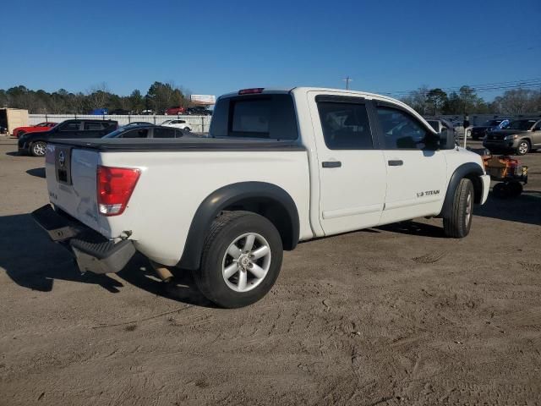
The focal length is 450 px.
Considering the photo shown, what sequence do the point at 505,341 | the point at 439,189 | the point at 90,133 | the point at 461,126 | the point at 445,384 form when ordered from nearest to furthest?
the point at 445,384
the point at 505,341
the point at 439,189
the point at 90,133
the point at 461,126

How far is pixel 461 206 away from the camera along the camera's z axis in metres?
5.80

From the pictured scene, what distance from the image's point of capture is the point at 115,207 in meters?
3.09

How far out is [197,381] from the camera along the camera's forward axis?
2.80 metres

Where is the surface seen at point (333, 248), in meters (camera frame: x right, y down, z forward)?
(0.79, 0.57, 5.64)

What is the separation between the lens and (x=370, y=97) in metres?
4.90

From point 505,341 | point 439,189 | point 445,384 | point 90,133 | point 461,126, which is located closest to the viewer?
point 445,384

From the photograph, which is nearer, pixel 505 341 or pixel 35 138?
pixel 505 341

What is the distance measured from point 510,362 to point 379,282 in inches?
61.8

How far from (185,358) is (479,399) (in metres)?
1.85

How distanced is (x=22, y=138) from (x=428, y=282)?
18.7 meters

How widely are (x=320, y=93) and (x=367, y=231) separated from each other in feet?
8.61

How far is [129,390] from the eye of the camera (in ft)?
8.83

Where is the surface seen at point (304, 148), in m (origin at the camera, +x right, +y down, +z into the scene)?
(0.31, -0.50, 4.12)

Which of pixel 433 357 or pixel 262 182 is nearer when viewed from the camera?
pixel 433 357

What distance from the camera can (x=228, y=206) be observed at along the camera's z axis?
3840 millimetres

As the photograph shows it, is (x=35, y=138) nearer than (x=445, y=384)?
No

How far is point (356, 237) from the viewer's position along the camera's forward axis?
6137mm

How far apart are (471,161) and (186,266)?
423 centimetres

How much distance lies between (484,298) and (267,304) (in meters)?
1.98

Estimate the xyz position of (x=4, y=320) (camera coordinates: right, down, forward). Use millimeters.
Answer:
(-2116, 938, 3584)

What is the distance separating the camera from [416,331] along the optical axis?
11.3 ft

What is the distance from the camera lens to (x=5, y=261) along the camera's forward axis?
501 cm
